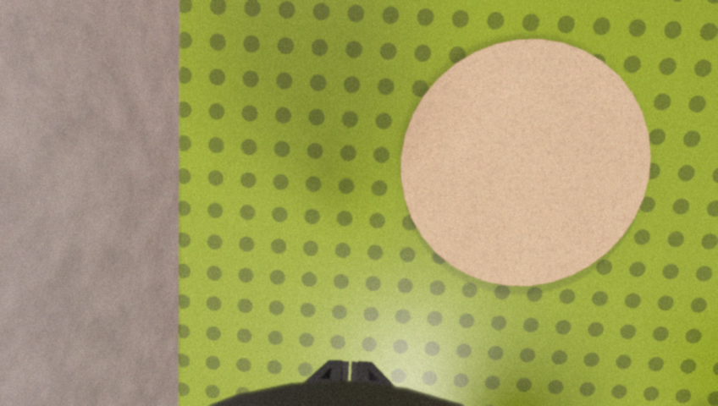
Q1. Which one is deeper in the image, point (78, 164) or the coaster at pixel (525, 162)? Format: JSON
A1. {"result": "point (78, 164)"}

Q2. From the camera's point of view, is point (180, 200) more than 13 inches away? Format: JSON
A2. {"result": false}

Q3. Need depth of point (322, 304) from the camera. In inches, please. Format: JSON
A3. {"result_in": 7.7}

